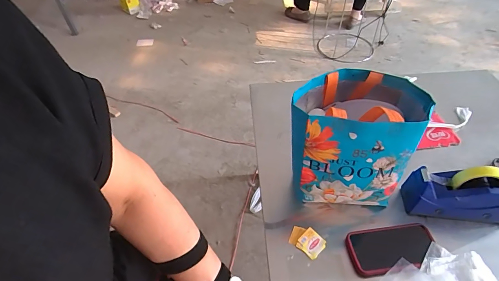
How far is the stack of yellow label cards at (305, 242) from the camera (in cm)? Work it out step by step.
Edge pixels: (293, 227), (323, 250)
True span ≈ 7.7 cm
Span in pixels = sqrt((323 - 293)^2 + (250 - 227)^2) = 38 px
Focal length ≈ 300 px
Distance = focal length * true span / span in pixels = 300 * 7.7 / 38 = 60.8 cm
